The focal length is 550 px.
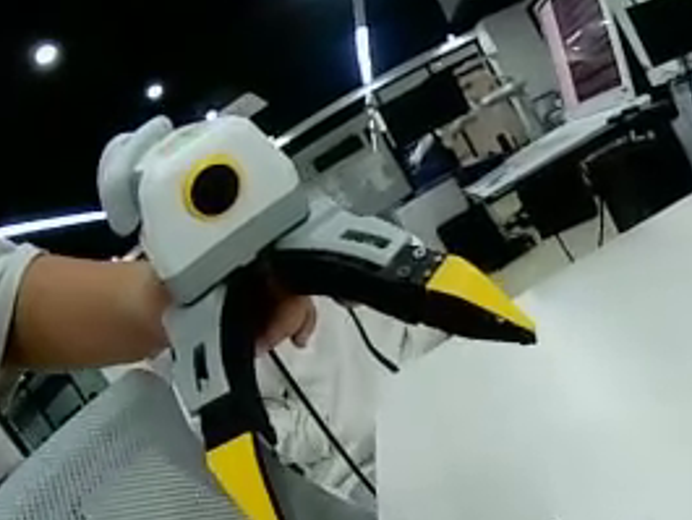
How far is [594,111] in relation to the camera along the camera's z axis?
775mm

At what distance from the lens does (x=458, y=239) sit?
373.5 cm

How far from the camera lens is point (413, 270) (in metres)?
0.225

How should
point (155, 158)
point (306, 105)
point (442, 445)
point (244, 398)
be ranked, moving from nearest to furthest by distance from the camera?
point (244, 398), point (155, 158), point (442, 445), point (306, 105)

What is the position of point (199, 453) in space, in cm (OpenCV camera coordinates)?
(-9.8, 11.3, 32.5)

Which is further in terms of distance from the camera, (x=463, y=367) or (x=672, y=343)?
(x=463, y=367)

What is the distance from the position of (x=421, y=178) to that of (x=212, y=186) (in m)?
3.758

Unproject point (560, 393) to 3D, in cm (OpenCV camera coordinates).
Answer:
(13.8, 8.7, 33.4)

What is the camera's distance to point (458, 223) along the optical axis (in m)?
3.726

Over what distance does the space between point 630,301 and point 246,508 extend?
0.341m

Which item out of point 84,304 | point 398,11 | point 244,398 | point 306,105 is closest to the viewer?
point 244,398

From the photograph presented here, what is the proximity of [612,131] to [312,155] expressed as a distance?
15.221ft

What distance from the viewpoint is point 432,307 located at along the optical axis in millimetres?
222

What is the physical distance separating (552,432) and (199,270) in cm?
21.7

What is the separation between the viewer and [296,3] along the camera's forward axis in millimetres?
3813

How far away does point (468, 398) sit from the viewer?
0.413 m

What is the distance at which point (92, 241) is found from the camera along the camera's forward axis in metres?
4.857

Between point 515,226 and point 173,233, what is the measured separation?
369.7 cm

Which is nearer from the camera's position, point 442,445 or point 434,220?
point 442,445

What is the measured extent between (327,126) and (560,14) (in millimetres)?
4488

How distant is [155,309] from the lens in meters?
0.299

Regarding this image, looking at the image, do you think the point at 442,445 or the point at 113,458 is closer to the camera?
the point at 113,458

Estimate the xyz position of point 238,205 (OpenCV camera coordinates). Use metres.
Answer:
(-0.049, -0.025, 0.243)
